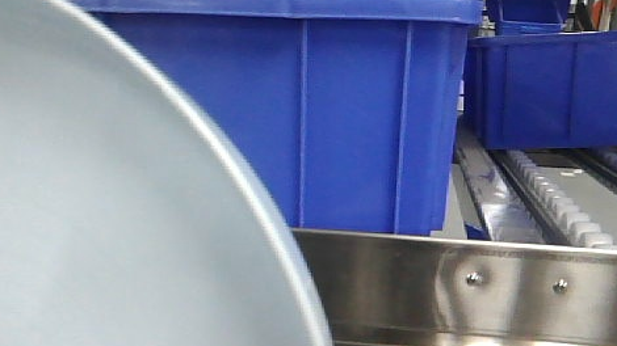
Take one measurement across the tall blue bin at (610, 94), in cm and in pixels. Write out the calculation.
Physical size ≈ 16.0 cm
Endpoints: (609, 32), (611, 144)
Apparent size = √((611 - 609)² + (144 - 32)²) = 112 px
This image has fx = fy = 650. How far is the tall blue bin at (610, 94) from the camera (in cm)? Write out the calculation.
Distance = focal length · physical size / apparent size = 650 · 16.0 / 112 = 92.9 cm
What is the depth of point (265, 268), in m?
0.120
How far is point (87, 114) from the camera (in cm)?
12.5
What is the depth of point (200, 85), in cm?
40.7
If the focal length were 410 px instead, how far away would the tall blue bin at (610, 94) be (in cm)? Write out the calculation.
Distance = focal length · physical size / apparent size = 410 · 16.0 / 112 = 58.6 cm
